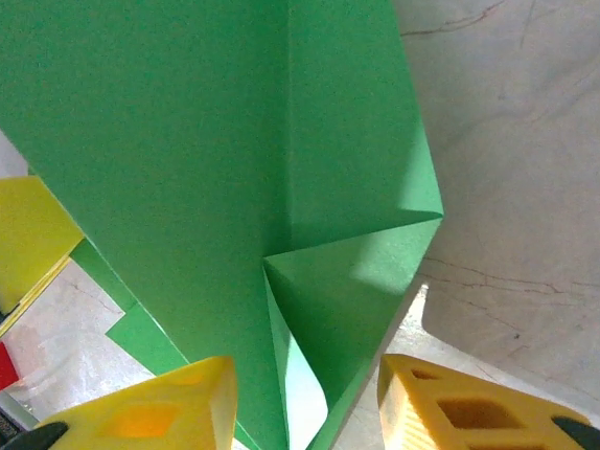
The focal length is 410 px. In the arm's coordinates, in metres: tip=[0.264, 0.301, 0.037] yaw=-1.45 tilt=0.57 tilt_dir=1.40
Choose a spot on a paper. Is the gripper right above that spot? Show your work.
Paper: at (222, 122)
Going straight down, the gripper lands at: (327, 355)
Error right in the image ≈ -0.018 m
Error up in the image ≈ 0.056 m
Image right, in the arm's axes = (cos(yaw), sin(yaw)) = (cos(-1.45), sin(-1.45)) = (0.121, -0.993)
Image up, in the arm's axes = (-sin(yaw), cos(yaw)) = (0.993, 0.121)
Move = error right × image right + error up × image up = -0.018 × (0.121, -0.993) + 0.056 × (0.993, 0.121) = (0.053, 0.025) m
New position = tip + move = (0.264, 0.301) + (0.053, 0.025) = (0.317, 0.326) m
Length of the move = √(0.053² + 0.025²) = 0.059 m
Lined up (within 0.02 m)? 0.059 ≥ 0.02, so no
